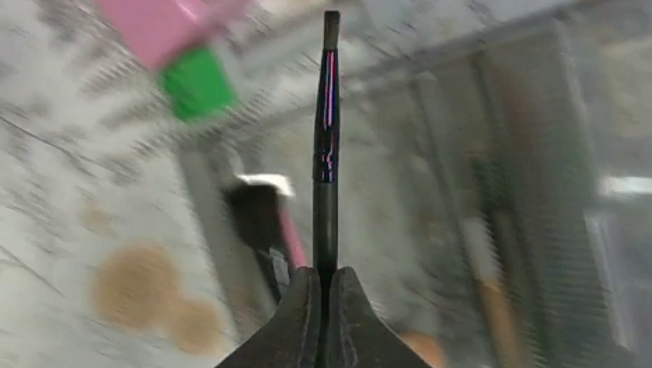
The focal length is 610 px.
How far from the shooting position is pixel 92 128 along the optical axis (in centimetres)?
30.8

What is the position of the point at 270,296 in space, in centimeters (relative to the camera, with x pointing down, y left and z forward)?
(6.7, 3.3, 35.7)

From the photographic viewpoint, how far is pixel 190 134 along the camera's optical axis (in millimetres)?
336

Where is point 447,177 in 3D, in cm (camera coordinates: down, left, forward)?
(-0.3, -7.1, 35.3)

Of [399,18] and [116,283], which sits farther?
[399,18]

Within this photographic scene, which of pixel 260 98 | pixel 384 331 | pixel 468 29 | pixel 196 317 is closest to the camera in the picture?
pixel 384 331

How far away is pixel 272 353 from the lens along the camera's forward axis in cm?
8.7

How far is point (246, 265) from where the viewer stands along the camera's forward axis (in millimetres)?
349

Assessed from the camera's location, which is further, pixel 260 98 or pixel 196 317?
pixel 260 98

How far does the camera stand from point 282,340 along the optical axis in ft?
0.30

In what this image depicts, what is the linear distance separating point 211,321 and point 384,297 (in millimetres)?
124

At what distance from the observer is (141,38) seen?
305mm

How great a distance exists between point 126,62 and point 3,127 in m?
0.07

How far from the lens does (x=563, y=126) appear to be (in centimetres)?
27.6

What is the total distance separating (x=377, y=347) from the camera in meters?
0.09

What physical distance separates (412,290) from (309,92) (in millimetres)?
154

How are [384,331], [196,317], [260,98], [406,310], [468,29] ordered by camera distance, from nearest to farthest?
[384,331]
[196,317]
[260,98]
[406,310]
[468,29]

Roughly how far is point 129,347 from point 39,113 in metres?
0.13

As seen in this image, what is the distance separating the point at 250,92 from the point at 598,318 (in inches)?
8.84

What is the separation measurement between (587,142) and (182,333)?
0.23m

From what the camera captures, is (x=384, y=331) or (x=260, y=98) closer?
(x=384, y=331)

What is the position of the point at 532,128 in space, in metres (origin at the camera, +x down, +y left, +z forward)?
(-0.026, -0.099, 0.290)

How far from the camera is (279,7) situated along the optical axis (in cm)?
36.8
